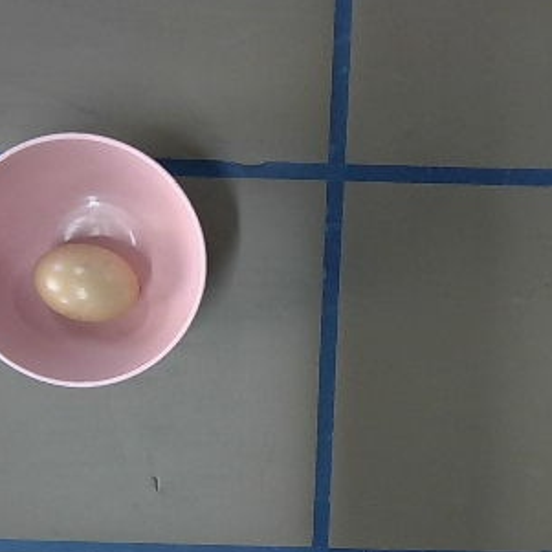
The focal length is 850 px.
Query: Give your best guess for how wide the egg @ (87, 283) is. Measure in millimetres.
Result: About 57 millimetres
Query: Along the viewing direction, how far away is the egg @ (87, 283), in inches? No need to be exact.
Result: About 18 inches
